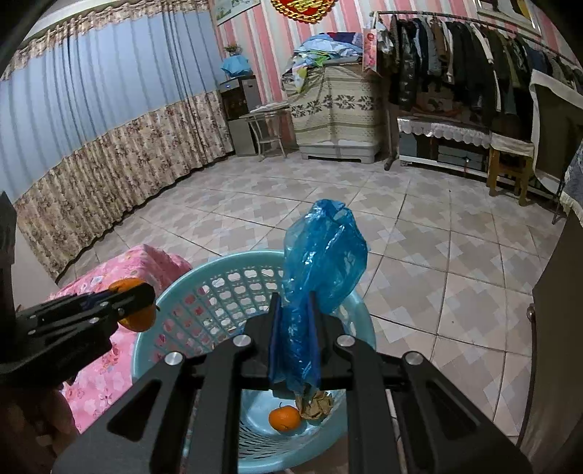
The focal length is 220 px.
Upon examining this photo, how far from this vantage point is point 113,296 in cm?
11.5

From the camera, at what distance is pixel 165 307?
0.235 m

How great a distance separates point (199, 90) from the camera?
214.2 centimetres

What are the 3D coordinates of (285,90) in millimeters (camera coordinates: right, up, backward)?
(-60, 1348, -1717)

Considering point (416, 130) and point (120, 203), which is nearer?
point (416, 130)

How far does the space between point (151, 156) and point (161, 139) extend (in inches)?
9.14

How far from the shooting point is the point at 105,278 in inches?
13.01

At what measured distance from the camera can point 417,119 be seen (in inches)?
54.01

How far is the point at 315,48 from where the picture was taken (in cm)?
133.2

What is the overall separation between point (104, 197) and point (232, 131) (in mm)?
1749

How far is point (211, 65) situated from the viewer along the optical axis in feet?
6.920

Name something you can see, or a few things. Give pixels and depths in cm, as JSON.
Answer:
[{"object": "small tangerine", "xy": [285, 418], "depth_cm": 26.1}, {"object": "crumpled blue plastic bag", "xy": [324, 252], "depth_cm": 12.6}, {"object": "crumpled brownish scrap", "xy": [316, 405], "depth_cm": 27.9}]

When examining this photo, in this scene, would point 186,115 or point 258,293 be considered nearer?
point 258,293

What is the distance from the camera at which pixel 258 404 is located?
31.5 cm

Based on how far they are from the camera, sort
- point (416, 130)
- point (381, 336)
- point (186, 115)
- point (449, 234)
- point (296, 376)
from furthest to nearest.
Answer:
1. point (186, 115)
2. point (416, 130)
3. point (449, 234)
4. point (381, 336)
5. point (296, 376)

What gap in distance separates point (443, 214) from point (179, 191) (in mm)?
2340

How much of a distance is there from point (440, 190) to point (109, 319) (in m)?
1.635

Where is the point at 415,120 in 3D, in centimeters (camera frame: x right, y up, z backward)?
(95.1, 91.8, -136.2)
